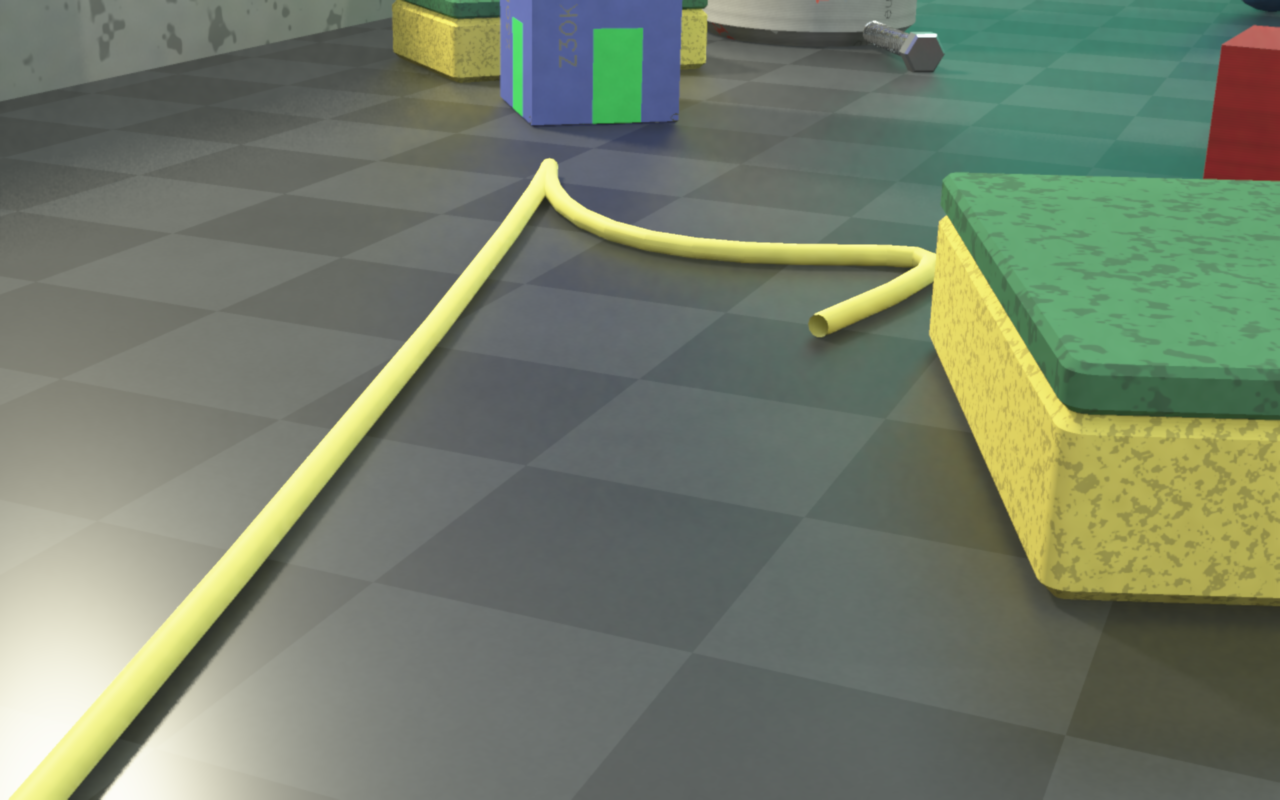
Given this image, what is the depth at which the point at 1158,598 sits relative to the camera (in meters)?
0.195

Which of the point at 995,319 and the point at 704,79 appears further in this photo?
the point at 704,79

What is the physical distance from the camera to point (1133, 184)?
0.271 metres

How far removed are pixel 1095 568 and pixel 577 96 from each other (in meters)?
0.289

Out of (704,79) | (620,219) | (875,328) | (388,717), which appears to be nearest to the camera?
(388,717)

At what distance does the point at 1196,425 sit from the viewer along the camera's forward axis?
0.187 metres

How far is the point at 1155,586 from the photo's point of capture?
0.193 meters

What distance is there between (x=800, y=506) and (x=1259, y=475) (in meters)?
0.058

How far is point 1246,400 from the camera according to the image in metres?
0.185

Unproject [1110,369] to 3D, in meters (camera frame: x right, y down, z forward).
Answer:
(0.051, -0.003, 0.185)

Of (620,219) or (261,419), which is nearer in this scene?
(261,419)

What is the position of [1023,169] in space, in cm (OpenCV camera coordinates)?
(9.5, -5.7, 41.9)

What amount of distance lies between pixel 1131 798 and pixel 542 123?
0.325 metres

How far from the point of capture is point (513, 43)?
1.542 feet

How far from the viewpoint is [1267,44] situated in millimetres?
397

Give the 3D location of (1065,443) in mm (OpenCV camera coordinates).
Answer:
(47, 5, 188)

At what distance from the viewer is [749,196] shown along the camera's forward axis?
1.262 feet

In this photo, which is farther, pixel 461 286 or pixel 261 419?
pixel 461 286

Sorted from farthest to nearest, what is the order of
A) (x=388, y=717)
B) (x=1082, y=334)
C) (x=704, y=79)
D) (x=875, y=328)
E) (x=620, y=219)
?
(x=704, y=79) → (x=620, y=219) → (x=875, y=328) → (x=1082, y=334) → (x=388, y=717)

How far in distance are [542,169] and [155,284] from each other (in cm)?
10.8

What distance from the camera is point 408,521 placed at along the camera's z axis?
212mm

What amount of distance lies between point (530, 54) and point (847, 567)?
276 millimetres

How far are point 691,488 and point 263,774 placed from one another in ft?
0.269
